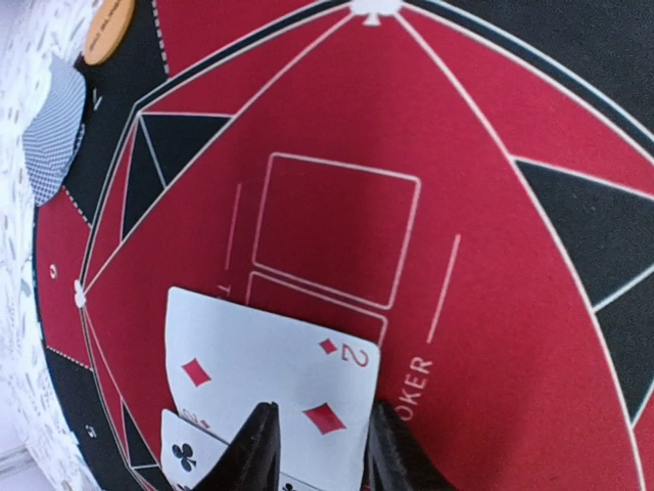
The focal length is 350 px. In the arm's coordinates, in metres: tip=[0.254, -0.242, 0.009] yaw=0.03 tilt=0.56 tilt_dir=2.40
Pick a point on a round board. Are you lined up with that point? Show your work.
Round board: at (384, 173)
Where the gripper would land: (332, 409)
Offset right in the picture: about 0.015 m
Offset up in the picture: about 0.070 m
Picture right, in the arm's axes = (cos(yaw), sin(yaw)) = (cos(0.03), sin(0.03)) = (1.000, 0.030)
Picture up, in the arm's axes = (-sin(yaw), cos(yaw)) = (-0.030, 1.000)
Move = offset right * picture right + offset up * picture up = 0.015 * (1.000, 0.030) + 0.070 * (-0.030, 1.000) = (0.013, 0.070) m
New position = tip + move = (0.254, -0.242) + (0.013, 0.070) = (0.267, -0.172) m
Distance to move = sqrt(0.013^2 + 0.070^2) = 0.071 m
Lined up (within 0.02 m)? 0.071 >= 0.02, so no
